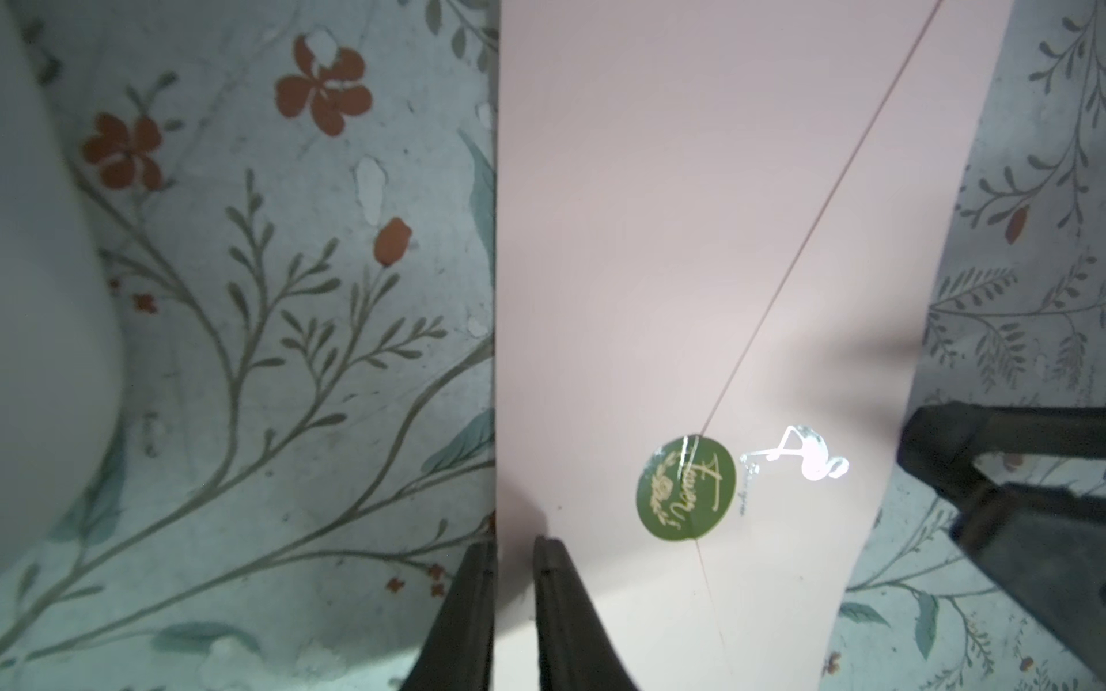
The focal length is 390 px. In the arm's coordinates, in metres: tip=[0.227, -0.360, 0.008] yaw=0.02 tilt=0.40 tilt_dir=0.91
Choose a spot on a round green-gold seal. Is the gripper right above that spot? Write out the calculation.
Round green-gold seal: at (685, 488)
Spot straight below the gripper: (527, 561)
Error right in the picture ≈ 0.041 m
Error up in the picture ≈ 0.014 m
Picture right, in the arm's axes = (cos(yaw), sin(yaw)) = (cos(0.02), sin(0.02)) = (1.000, 0.020)
Picture up, in the arm's axes = (-sin(yaw), cos(yaw)) = (-0.020, 1.000)
Move = error right × picture right + error up × picture up = 0.041 × (1.000, 0.020) + 0.014 × (-0.020, 1.000) = (0.041, 0.015) m
New position = tip + move = (0.227, -0.360) + (0.041, 0.015) = (0.268, -0.345) m
Distance to move = √(0.041² + 0.015²) = 0.044 m
Lined up (within 0.02 m)? 0.044 ≥ 0.02, so no
